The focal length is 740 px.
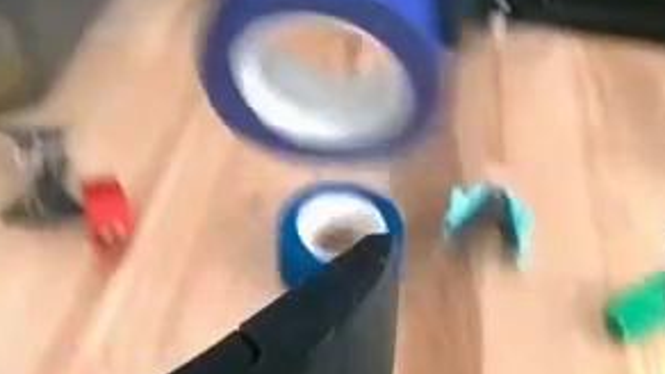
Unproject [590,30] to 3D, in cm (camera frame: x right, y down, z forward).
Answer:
(20.6, -12.5, 55.9)

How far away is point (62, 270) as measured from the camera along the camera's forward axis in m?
0.376

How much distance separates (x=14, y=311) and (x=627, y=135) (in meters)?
0.361

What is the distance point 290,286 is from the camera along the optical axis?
14.46 inches

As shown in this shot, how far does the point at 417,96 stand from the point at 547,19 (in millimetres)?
437

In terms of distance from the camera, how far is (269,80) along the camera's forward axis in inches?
6.93

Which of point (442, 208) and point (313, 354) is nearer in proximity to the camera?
point (313, 354)

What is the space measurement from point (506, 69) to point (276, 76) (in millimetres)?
372

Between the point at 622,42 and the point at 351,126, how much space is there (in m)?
0.454

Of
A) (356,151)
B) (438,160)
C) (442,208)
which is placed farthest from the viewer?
(438,160)

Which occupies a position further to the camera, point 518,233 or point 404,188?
point 404,188

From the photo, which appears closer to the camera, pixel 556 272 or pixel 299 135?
pixel 299 135

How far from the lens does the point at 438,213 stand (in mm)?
411

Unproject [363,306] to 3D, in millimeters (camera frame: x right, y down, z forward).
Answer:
(4, 13, 85)

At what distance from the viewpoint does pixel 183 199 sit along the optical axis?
0.413 meters

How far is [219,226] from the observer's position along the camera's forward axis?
399mm

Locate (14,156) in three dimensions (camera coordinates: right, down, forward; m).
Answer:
(-0.166, -0.018, 0.432)

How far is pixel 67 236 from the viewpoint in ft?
1.287

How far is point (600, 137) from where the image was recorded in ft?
1.524

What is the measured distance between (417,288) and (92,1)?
307 millimetres

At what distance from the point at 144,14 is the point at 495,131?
10.21 inches

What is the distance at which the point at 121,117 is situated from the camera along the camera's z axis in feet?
1.508

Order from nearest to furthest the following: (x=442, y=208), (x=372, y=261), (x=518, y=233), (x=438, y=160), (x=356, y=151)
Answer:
(x=372, y=261), (x=356, y=151), (x=518, y=233), (x=442, y=208), (x=438, y=160)
